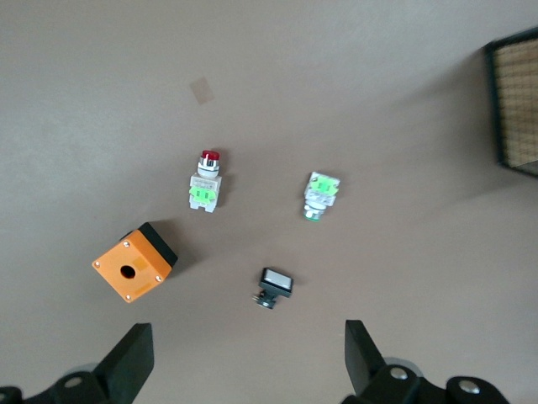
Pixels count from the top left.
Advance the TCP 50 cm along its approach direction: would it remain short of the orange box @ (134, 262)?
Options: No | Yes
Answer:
No
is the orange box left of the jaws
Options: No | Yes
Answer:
Yes
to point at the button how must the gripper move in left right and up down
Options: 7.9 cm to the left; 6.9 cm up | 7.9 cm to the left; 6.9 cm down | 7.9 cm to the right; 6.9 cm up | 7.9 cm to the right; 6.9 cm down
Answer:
7.9 cm to the left; 6.9 cm up
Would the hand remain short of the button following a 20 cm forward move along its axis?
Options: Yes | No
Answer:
Yes
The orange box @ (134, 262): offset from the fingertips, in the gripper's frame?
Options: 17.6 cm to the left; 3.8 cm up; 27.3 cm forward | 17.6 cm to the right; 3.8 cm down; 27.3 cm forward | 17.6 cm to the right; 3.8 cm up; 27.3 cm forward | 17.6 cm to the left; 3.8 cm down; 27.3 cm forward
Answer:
17.6 cm to the left; 3.8 cm down; 27.3 cm forward
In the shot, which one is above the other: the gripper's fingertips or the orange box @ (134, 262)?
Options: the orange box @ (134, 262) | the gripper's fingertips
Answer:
the orange box @ (134, 262)
